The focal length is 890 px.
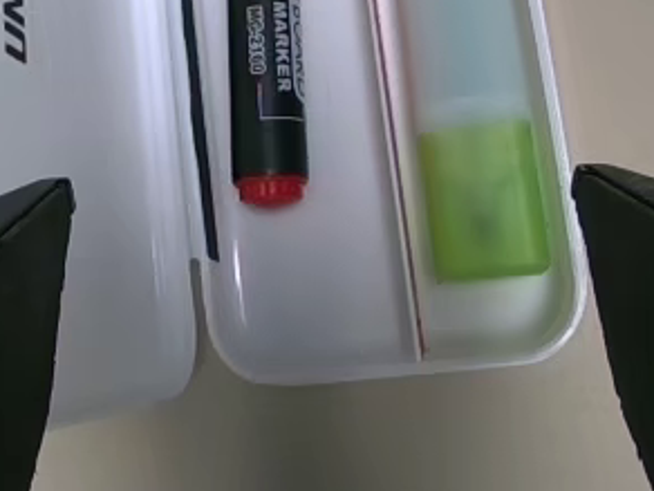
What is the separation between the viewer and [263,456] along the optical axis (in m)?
0.214

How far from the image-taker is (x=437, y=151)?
20.2 centimetres

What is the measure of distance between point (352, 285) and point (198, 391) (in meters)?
0.046

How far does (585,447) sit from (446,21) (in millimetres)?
102

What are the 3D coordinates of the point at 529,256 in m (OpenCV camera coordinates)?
(0.044, 0.002, 0.197)

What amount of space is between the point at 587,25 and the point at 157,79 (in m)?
0.104

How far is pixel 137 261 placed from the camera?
0.199 meters

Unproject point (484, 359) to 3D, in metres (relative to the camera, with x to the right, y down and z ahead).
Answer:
(0.035, 0.025, 0.205)

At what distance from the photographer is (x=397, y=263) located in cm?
21.1

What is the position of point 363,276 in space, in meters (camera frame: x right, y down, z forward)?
(0.008, 0.007, 0.212)

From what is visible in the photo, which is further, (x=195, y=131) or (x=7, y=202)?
(x=195, y=131)

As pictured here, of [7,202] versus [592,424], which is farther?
[592,424]

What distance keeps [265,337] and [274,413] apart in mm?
18

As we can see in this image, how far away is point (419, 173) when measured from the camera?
210mm

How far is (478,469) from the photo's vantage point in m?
0.206

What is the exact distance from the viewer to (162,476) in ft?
0.713

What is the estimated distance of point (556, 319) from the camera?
20.5cm

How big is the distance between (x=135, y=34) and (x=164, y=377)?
0.271 feet

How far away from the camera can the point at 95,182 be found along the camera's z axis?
19.1cm

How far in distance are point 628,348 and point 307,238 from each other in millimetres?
110
